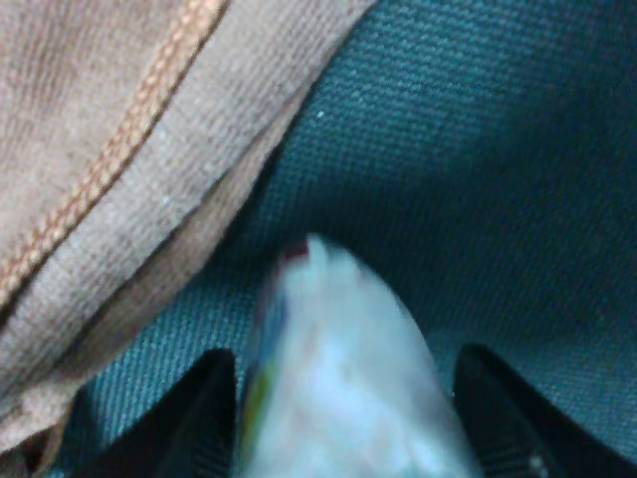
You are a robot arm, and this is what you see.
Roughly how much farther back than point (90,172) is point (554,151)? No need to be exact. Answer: That's about 3 centimeters.
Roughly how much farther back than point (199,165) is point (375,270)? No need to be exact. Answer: That's about 4 centimeters.
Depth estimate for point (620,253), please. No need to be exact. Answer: I'd say 14 centimeters.
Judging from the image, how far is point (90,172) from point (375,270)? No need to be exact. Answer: It's about 7 centimeters.
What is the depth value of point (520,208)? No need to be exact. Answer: Looks like 13 centimeters.
